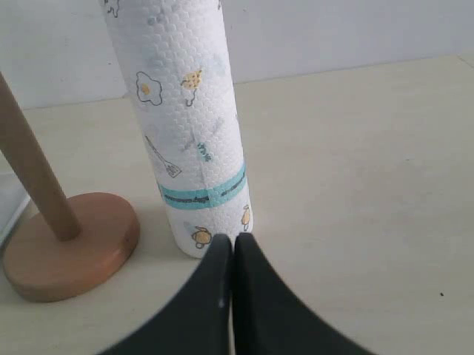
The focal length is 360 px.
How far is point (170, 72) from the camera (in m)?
0.246
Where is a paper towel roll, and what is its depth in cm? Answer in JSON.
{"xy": [170, 44], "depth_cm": 23.6}
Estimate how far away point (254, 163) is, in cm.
46.6
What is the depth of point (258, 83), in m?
0.678
